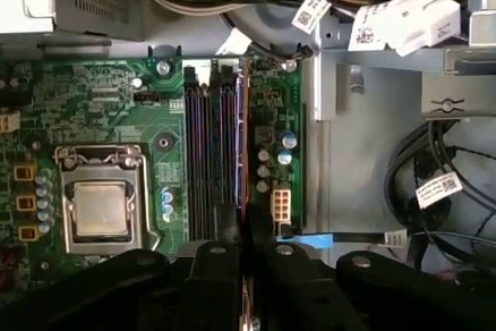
Q1. Please report the distance between the lens and the square silver processor at (100, 201).
A1. About 26.2 centimetres.

Q2. Would a ruler show the square silver processor at (100, 201) as wider than 5 centimetres? Write 1 for yes and 0 for no.
A2. 0

Q3. How far away from the viewer does the processor socket at (105, 178) sit?
A3. It's roughly 26.1 centimetres from the lens.

Q4. how far is the square silver processor at (100, 201) from the processor socket at (105, 178) in real life
A4. roughly 1.4 centimetres

